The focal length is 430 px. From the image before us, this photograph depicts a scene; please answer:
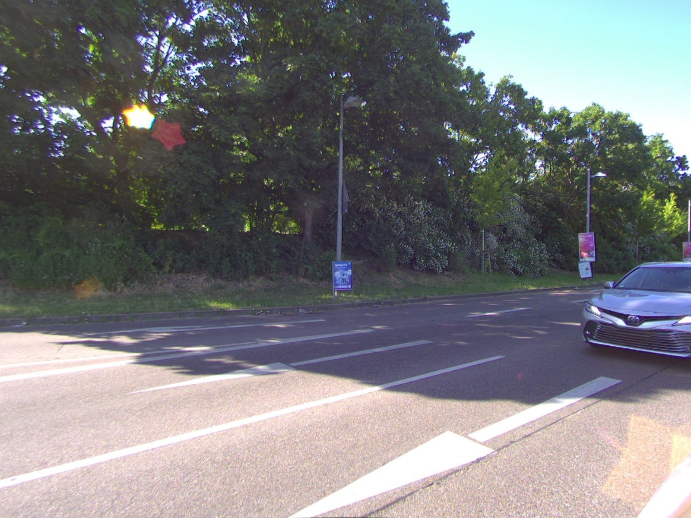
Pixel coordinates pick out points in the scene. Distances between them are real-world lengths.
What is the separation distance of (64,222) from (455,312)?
44.4 feet

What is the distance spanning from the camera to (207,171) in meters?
12.1

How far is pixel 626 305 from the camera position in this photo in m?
6.40

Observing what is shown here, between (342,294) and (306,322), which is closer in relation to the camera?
(306,322)

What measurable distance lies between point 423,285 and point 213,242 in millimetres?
8583

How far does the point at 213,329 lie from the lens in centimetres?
866

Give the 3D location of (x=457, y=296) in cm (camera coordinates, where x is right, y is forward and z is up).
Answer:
(407, 1563, -131)

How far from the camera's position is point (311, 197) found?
15055 mm

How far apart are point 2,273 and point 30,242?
113 centimetres

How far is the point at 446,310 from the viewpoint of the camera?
11946mm

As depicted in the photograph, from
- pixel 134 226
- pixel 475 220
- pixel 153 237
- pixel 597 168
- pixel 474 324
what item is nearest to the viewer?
pixel 474 324

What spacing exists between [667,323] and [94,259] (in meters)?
13.2

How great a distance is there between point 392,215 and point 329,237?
355 centimetres

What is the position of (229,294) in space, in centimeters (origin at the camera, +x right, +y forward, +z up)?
(-353, 1311, -104)

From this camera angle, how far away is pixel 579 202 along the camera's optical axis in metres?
31.7

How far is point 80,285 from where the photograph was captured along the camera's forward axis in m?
11.9

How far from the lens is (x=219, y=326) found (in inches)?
355

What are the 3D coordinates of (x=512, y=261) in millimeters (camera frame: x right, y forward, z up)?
(8941, 22926, -145)

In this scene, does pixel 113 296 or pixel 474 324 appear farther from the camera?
pixel 113 296

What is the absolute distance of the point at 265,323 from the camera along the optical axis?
9.48 m

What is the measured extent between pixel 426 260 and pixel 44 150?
15.4 meters

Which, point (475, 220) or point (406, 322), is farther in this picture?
point (475, 220)

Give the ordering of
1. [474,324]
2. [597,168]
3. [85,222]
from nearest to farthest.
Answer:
[474,324] < [85,222] < [597,168]
